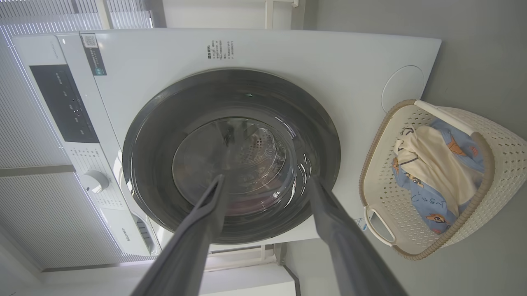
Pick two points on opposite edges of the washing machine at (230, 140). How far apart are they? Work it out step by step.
True size ≈ 52.8 cm
Edge pixels: (227, 29), (233, 247)
Size in pixels = sqrt((233 - 227)^2 + (247 - 29)^2) = 218 px
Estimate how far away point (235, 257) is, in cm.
224.7
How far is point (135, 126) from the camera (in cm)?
36.5
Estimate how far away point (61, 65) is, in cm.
34.2
